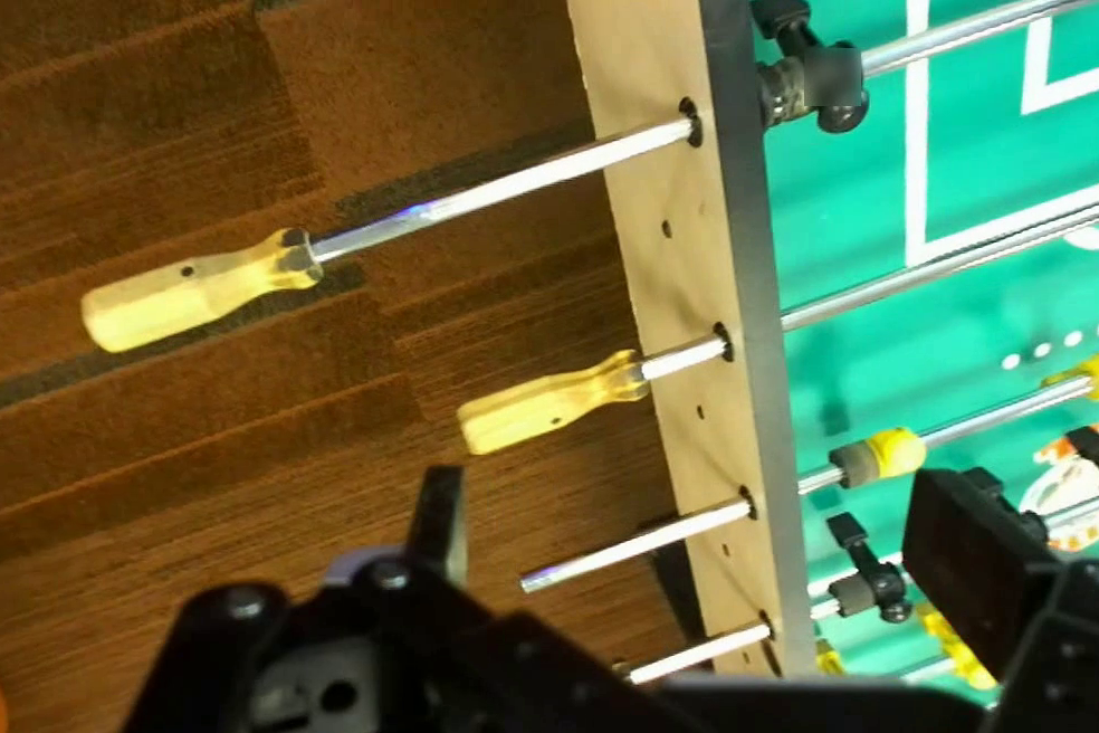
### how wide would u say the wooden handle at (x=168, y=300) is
around 3.4 centimetres

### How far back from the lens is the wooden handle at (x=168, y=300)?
around 42.6 centimetres

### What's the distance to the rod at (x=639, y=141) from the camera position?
around 48.1 centimetres

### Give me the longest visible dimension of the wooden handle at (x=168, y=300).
around 12.2 centimetres

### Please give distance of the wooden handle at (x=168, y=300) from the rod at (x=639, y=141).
around 27.7 centimetres

